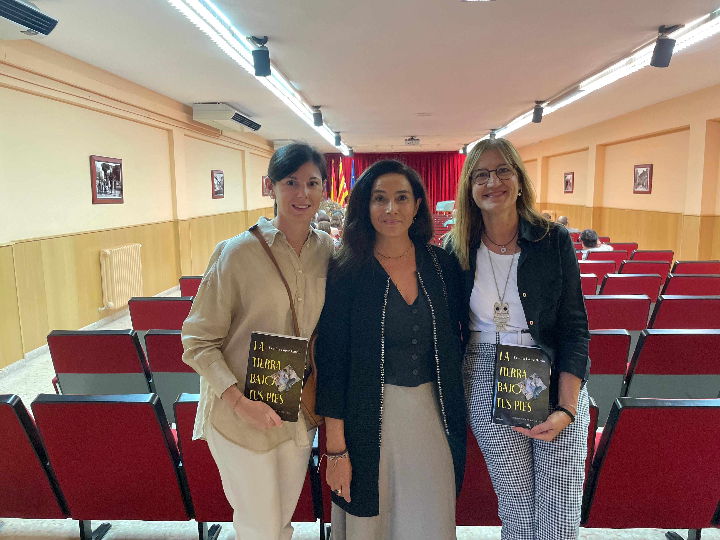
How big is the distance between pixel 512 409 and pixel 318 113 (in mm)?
8171

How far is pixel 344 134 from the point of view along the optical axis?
13.0 metres

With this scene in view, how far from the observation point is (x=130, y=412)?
136cm

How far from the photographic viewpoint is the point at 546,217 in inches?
65.4

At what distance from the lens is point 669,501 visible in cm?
145

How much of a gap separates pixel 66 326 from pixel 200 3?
13.1 ft

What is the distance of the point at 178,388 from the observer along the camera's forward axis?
2.48 metres

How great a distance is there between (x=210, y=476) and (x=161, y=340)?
101cm

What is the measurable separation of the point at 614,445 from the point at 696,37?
17.0 feet

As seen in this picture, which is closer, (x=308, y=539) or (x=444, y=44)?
(x=308, y=539)

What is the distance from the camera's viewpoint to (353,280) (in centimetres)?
137

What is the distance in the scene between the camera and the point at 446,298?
141 centimetres

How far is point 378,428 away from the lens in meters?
1.33

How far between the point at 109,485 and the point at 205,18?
12.4 ft

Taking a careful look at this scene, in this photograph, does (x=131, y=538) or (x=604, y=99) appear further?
(x=604, y=99)

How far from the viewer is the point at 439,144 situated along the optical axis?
54.6ft

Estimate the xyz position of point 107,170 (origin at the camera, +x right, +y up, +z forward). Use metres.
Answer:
(-3.53, 1.39, 6.20)

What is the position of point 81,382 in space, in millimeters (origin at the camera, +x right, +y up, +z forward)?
(-1505, -611, 2398)

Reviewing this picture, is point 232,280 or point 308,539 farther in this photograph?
point 308,539

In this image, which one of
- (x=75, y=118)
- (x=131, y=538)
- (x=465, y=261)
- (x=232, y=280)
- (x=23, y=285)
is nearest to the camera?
(x=232, y=280)

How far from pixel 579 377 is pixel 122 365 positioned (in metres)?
2.18

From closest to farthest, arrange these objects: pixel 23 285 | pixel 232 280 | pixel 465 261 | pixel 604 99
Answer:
1. pixel 232 280
2. pixel 465 261
3. pixel 23 285
4. pixel 604 99

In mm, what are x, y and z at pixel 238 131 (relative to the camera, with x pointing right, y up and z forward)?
(-2957, 3373, 10773)
